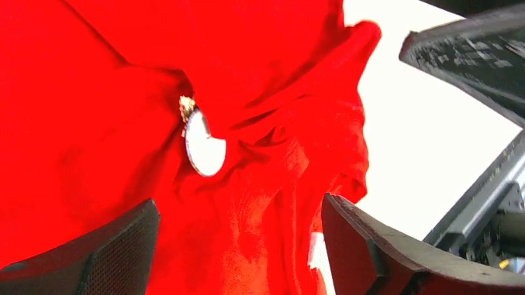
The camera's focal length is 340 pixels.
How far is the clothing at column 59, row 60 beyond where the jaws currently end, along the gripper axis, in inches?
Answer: Estimated 3in.
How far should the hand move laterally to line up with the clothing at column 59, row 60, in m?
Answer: Around 0.10m to the left.
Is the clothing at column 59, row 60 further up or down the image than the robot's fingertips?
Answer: The clothing at column 59, row 60 is further up in the image.
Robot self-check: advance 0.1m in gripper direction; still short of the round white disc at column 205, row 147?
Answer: No
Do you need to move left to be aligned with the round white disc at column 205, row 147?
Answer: Yes
